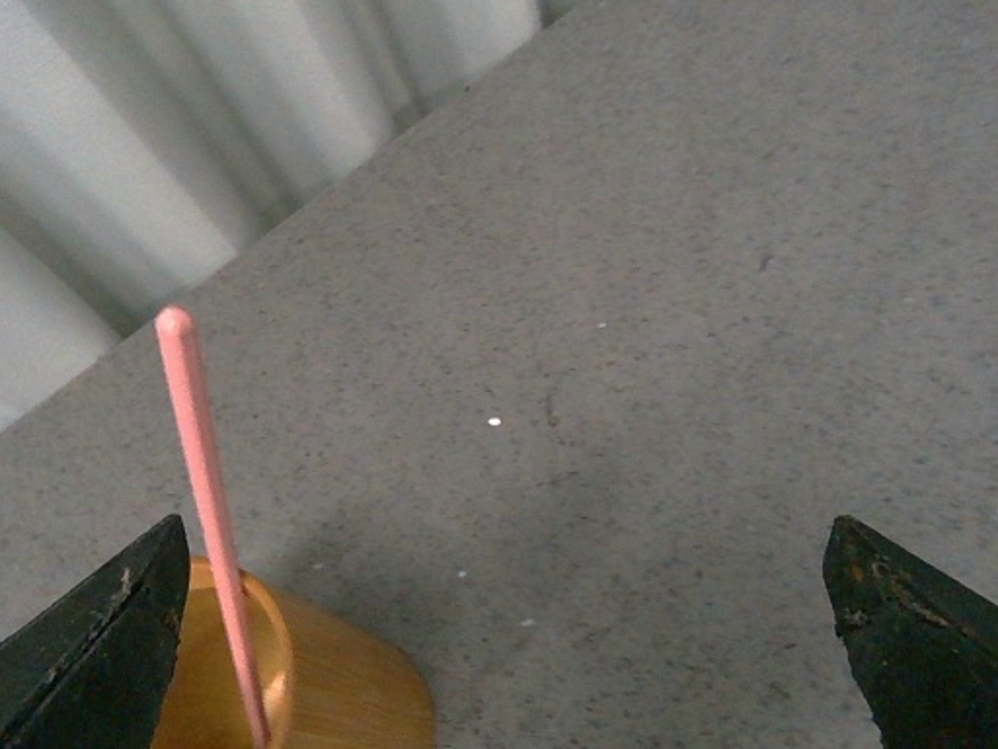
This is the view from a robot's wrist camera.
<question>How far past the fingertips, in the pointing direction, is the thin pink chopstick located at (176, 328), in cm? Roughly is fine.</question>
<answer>8 centimetres</answer>
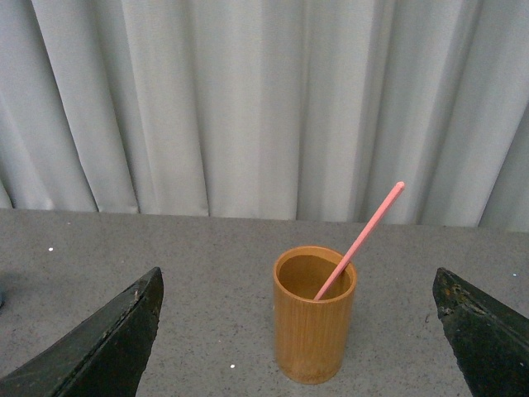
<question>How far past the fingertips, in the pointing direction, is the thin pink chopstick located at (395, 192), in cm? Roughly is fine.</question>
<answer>18 centimetres</answer>
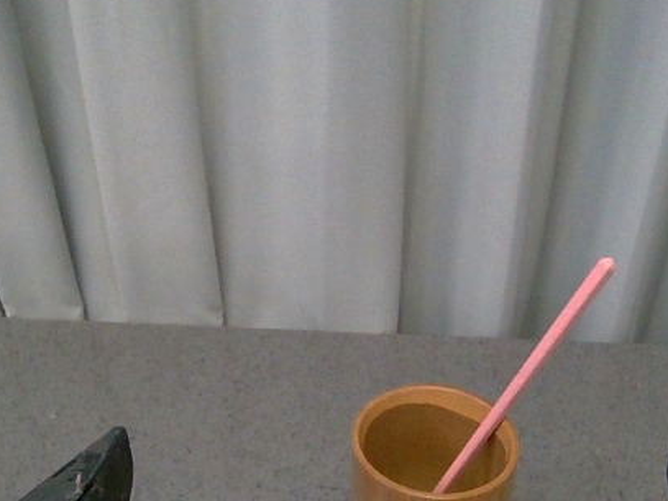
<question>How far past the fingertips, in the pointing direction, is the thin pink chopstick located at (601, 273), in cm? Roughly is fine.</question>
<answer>18 centimetres</answer>
